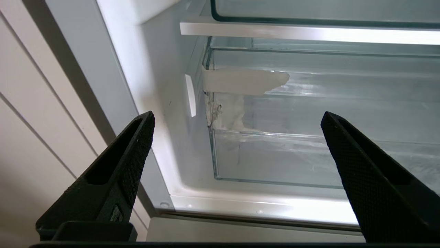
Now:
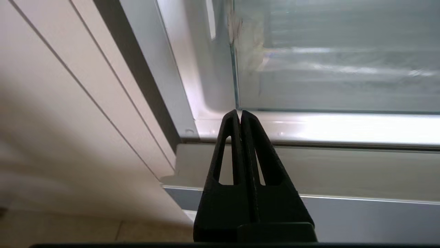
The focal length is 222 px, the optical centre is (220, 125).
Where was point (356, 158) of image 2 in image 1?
[336, 238]
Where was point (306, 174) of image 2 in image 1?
out of view
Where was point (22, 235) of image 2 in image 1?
out of view
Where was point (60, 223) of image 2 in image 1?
out of view
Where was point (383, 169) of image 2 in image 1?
out of view
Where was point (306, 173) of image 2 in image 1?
out of view
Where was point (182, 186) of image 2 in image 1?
out of view
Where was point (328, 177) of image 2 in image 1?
out of view
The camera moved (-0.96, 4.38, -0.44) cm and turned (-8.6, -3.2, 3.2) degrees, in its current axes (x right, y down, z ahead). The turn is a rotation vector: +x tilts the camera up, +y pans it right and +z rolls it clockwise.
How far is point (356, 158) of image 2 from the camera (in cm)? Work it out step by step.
Same point in image 1: (336, 238)
Lens distortion: small
With the camera's turn undone = (336, 238) rotated by (8.6, 3.2, -3.2) degrees = (350, 195)
Shift in y = 195 - 158 = 37 px
Pixels from centre = 195 - 125 = 70 px
Depth = (focal length × move down - pixels from centre × move ahead) / shift = (222 × 4.38 - 70 × (-0.44)) / 37 = (972.36 - (-30.8)) / 37 = 1003.16 / 37 = 27.1 cm
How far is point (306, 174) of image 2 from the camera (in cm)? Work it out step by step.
Same point in image 1: out of view, so can't triangulate
Depth ≈ 26.6 cm
